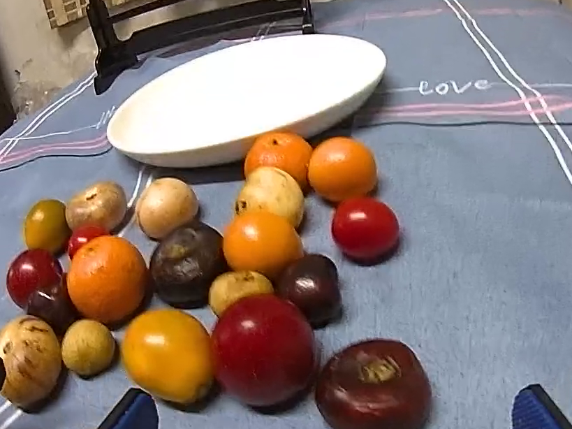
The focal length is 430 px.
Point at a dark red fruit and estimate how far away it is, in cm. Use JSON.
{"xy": [374, 391], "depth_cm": 13.7}
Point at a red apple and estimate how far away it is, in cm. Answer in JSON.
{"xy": [263, 348], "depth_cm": 14.3}
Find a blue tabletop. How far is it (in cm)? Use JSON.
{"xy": [552, 266], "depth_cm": 18.8}
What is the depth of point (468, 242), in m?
0.21
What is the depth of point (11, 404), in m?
0.17
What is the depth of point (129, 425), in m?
0.09
